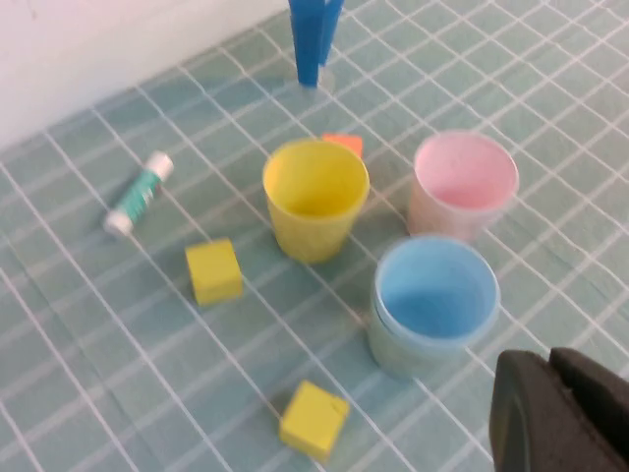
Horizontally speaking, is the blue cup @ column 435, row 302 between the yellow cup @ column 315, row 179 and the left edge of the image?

No

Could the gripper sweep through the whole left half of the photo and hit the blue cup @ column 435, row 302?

No

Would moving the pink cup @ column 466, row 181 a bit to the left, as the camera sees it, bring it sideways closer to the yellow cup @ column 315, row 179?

Yes

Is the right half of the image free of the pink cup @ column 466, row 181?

No

